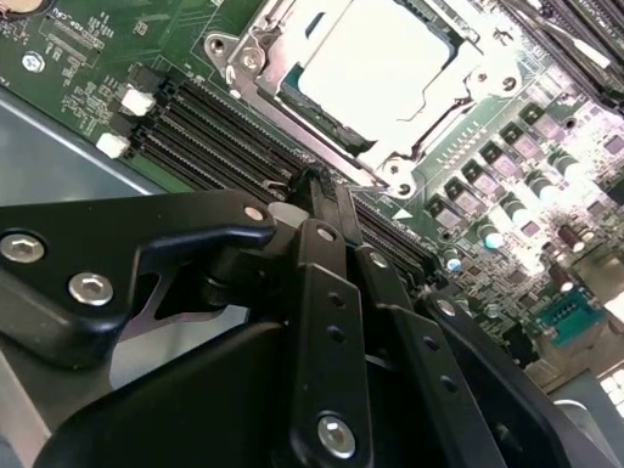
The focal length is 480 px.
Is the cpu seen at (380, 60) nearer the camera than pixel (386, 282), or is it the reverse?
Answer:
The closer one is pixel (386, 282).
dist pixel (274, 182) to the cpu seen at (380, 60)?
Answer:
That's roughly 6.5 cm.
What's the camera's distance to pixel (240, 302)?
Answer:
I'd estimate 11.4 cm.
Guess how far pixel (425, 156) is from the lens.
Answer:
It's roughly 19.4 cm from the lens.
